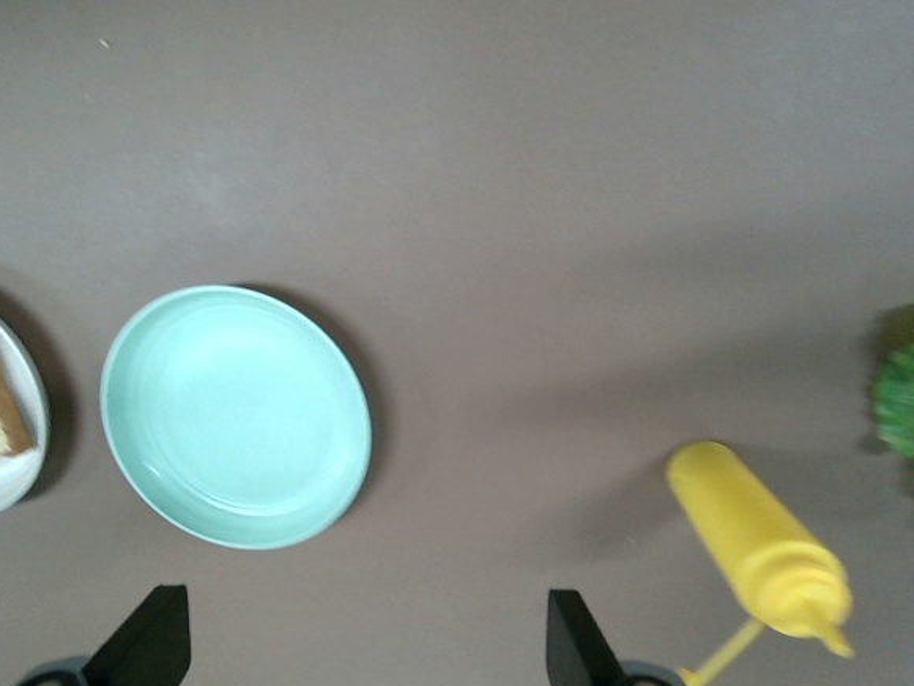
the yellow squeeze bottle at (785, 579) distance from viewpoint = 28 cm
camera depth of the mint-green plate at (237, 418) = 45 cm
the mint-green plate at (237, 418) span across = 20 cm
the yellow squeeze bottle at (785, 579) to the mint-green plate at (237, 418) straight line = 36 cm
